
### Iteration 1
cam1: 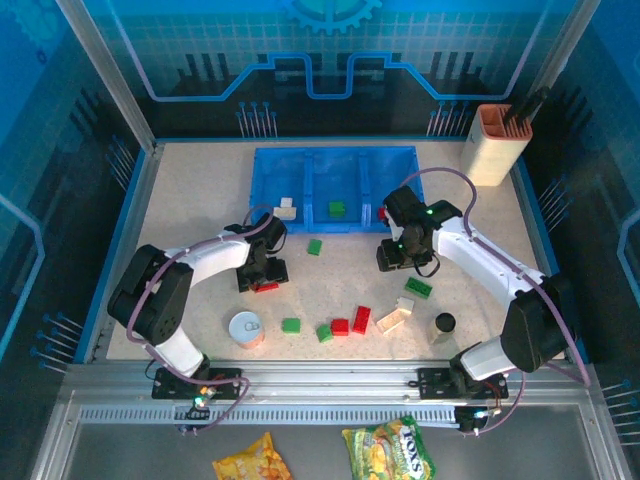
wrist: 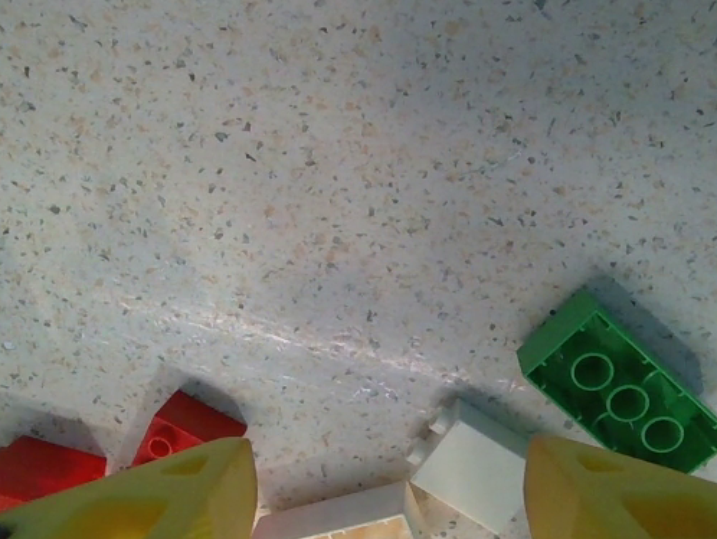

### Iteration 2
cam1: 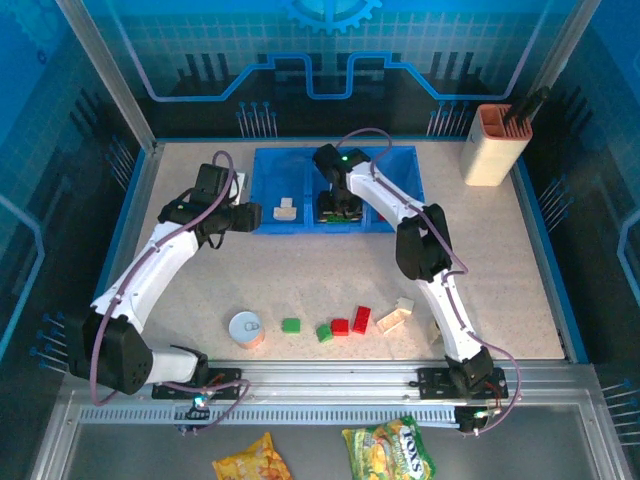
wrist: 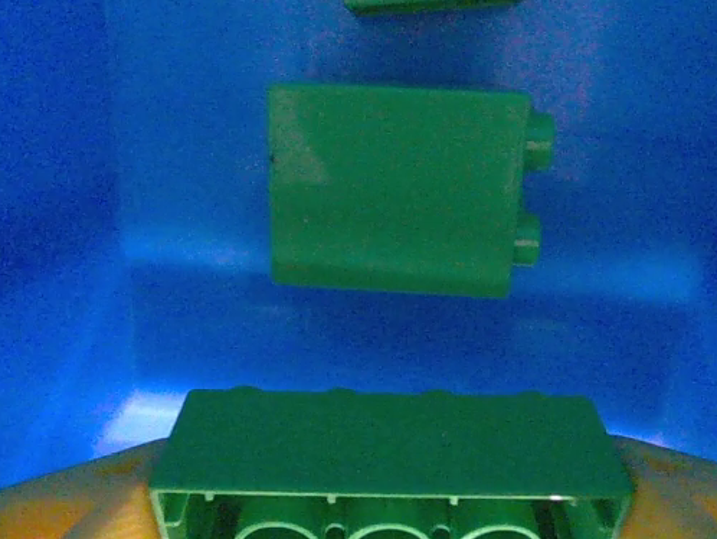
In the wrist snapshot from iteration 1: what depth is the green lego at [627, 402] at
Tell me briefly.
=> Close to 180 mm.
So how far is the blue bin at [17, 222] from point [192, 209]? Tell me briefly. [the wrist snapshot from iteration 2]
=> That's roughly 34 mm.
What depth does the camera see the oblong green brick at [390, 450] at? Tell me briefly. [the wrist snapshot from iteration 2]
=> About 78 mm from the camera.
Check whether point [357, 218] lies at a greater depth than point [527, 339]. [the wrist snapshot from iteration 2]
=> no
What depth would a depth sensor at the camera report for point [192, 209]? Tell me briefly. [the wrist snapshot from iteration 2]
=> That's 123 mm.
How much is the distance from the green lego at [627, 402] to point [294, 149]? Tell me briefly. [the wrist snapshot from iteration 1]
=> It comes to 138 mm.
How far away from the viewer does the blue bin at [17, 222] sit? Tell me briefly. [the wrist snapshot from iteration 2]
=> About 97 mm from the camera.
